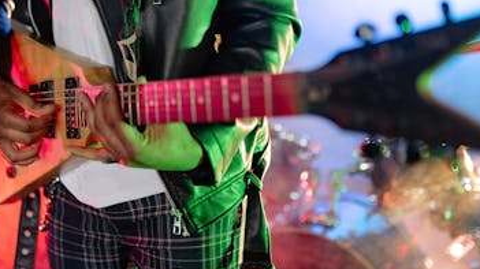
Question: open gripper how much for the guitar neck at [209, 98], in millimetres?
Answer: Approx. 60 millimetres

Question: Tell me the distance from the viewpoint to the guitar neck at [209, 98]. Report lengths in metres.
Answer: Approx. 1.088 metres

